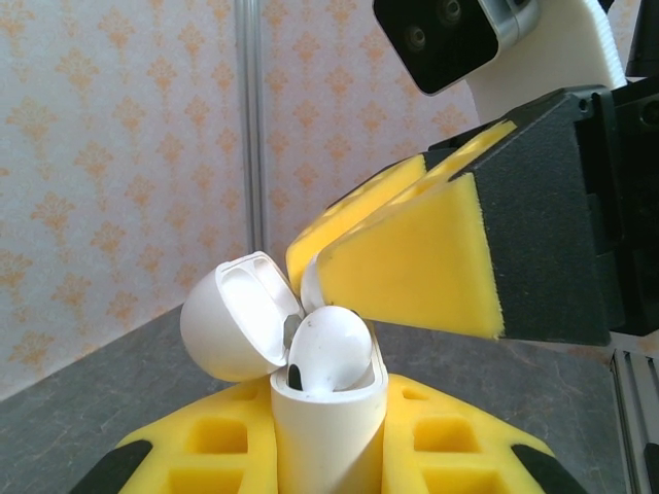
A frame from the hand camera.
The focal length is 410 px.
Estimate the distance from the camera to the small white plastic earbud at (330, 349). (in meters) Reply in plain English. That's 0.069 metres.
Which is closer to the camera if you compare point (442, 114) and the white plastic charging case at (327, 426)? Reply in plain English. It looks like the white plastic charging case at (327, 426) is nearer.
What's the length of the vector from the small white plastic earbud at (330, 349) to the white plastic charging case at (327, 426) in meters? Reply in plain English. ~0.012 metres
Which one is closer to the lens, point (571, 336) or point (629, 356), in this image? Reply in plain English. Point (571, 336), by the look of it.
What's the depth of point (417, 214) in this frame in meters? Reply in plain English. It's 0.084 metres away.
